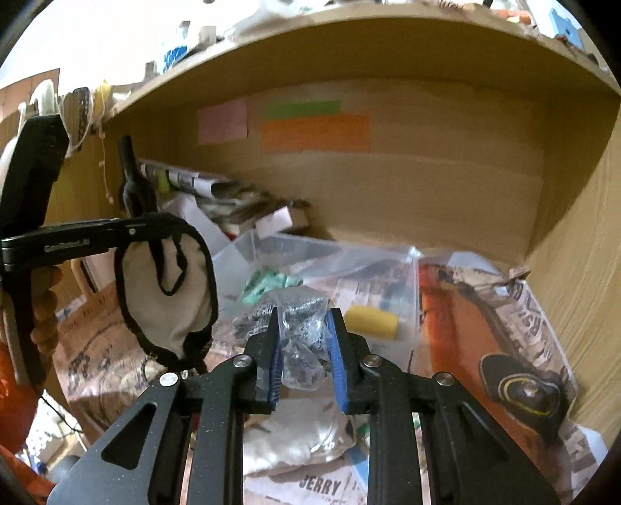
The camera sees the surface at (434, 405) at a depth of 0.056m.
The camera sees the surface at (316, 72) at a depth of 0.274m.
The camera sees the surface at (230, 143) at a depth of 0.451m.
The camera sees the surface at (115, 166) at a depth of 0.353m.
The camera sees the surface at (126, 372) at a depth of 0.208m.
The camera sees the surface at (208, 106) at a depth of 0.419m.
